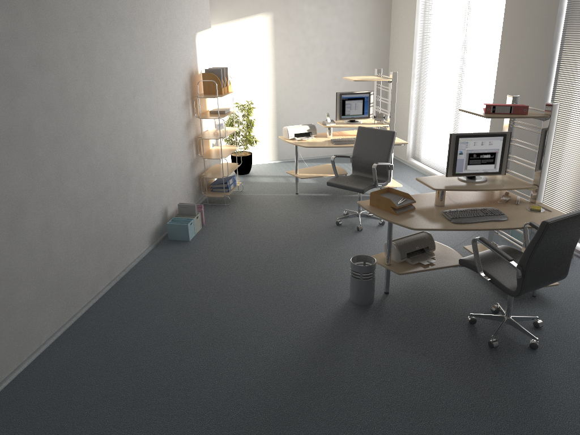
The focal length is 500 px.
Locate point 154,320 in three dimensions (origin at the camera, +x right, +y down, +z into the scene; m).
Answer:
(-1.08, 0.83, 4.02)

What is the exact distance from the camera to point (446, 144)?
7.10 meters

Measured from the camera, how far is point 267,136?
824 cm

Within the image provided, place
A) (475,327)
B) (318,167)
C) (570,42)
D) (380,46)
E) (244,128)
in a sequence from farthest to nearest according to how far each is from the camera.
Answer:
(380,46), (244,128), (318,167), (570,42), (475,327)

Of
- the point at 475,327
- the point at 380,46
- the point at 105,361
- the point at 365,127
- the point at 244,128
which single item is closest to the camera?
the point at 105,361

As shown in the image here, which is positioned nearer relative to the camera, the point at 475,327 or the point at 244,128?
the point at 475,327

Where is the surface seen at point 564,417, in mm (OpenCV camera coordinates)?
(1626, 1181, 2970)

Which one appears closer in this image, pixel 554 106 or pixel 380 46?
pixel 554 106

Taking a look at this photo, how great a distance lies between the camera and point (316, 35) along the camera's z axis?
7879mm

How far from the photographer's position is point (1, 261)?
3269 millimetres

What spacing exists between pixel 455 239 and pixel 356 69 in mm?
3982

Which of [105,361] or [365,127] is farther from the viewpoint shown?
[365,127]

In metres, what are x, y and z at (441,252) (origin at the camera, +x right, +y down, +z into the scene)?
(1.33, 0.31, 4.42)

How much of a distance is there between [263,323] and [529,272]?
195cm

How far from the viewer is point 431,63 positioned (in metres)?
7.43

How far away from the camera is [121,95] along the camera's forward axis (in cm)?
459

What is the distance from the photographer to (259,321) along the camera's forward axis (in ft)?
13.1

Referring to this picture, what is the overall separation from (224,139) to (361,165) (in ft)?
9.85

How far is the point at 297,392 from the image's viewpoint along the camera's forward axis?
3.21 metres

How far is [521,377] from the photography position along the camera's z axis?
330 cm

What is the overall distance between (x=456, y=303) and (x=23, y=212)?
337 centimetres

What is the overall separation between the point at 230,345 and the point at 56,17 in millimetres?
2711

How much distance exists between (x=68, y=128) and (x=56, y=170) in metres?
0.36
